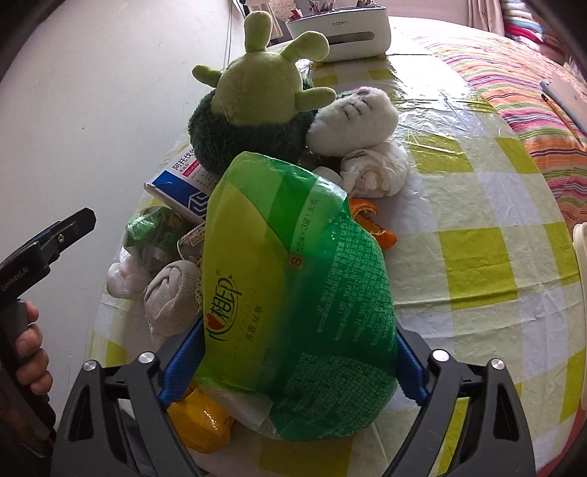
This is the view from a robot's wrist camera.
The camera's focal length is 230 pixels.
1. What's the z-distance of the point at [177, 389] from the camera? Reply in plain English.
The camera is 6.5 cm from the point at [177, 389].
2. What's the z-distance of the point at [293, 199] from the camera? Reply in plain English.
The camera is 8.2 cm from the point at [293, 199].
3. What's the z-distance of the point at [353, 249] from the camera? Reply in plain English.
The camera is 8.1 cm from the point at [353, 249].
4. What's the z-distance of the point at [218, 66] from the camera? Reply in plain English.
The camera is 75.9 cm from the point at [218, 66].
5. What's the z-distance of the point at [168, 301] from the camera? Reply in plain English.
The camera is 13.1 cm from the point at [168, 301].
6. What's the z-distance of the point at [397, 207] from the camera? Reply in plain English.
The camera is 15.3 cm from the point at [397, 207].
7. Distance from the point at [161, 317] to the point at [168, 301]? Reply in plain English.
1.3 cm or so.
8. Say the depth of the point at [161, 317]. Reply in plain English.
12.8 cm, roughly.
